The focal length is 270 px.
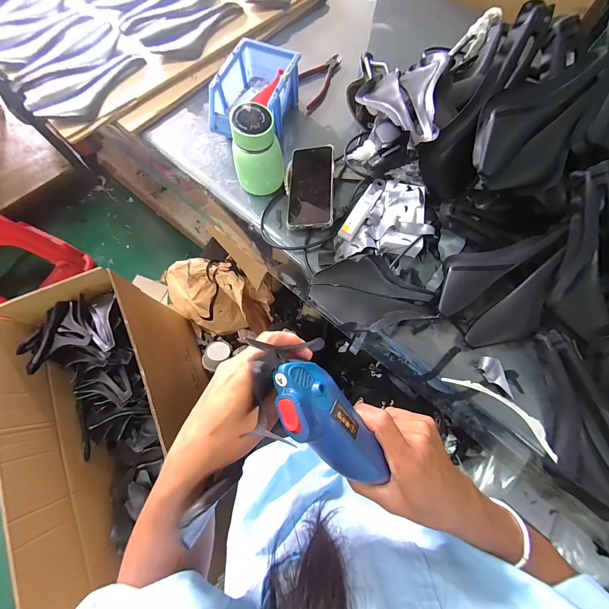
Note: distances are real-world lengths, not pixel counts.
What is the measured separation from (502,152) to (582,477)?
45.8cm

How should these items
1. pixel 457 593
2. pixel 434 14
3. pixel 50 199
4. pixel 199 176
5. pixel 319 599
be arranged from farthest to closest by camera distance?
pixel 50 199 > pixel 434 14 > pixel 199 176 > pixel 457 593 > pixel 319 599

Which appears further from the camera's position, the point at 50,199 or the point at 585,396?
the point at 50,199

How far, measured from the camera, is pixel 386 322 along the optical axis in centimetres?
39.4

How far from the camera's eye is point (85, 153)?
1571mm

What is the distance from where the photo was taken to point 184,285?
1.114 m

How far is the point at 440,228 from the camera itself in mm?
471

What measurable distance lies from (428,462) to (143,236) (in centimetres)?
164.2

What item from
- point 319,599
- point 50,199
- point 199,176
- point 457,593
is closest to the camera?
point 319,599

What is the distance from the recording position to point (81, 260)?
4.350ft

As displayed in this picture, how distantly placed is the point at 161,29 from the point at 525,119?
2.408 ft

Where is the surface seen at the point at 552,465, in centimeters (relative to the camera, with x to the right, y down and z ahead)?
(34.2, 22.1, 37.2)

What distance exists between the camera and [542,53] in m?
0.367

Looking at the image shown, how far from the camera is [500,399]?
39.2 cm

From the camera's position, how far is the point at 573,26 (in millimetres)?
345

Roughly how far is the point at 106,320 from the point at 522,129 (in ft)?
3.061

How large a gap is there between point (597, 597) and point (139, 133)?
901mm

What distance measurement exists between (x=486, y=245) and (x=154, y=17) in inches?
33.45

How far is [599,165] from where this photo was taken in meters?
0.345

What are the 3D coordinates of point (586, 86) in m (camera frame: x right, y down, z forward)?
(0.373, -0.288, 0.360)

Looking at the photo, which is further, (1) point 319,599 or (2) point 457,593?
(2) point 457,593

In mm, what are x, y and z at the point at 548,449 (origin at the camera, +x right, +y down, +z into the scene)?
(335, 199, 372)

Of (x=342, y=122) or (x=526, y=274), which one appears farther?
(x=342, y=122)
